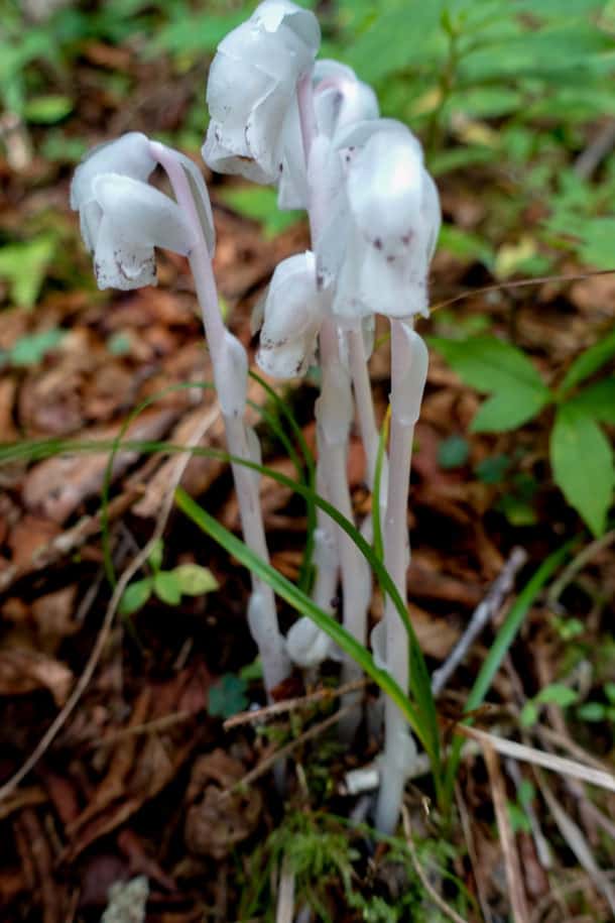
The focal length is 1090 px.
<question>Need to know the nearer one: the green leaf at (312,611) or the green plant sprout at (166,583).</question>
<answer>green leaf</answer>
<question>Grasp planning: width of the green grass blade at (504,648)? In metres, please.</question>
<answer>0.004</answer>
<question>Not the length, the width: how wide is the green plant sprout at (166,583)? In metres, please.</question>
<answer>0.023</answer>
